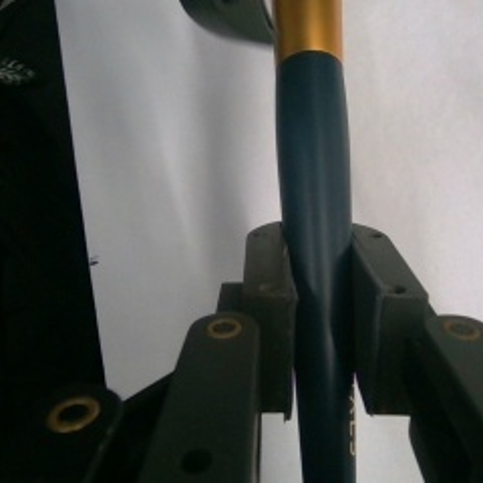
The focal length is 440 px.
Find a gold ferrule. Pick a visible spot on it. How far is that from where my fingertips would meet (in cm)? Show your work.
Where the fingertips would meet: pixel (307, 266), depth ≈ 11.2 cm
Gold ferrule: pixel (318, 33), depth ≈ 9.0 cm
Ahead = object depth - fingertip depth = 9.0 - 11.2 = -2.2 cm
Right of the fingertips ≈ 0.1 cm
Down from the fingertips ≈ -4.9 cm
Straight-line distance = √(ahead² + right² + down²) = √((-2.2)² + 0.1² + (-4.9)²) = 5.4 cm
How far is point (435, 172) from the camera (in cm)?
18.1
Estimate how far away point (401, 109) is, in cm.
18.8
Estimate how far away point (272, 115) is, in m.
0.185
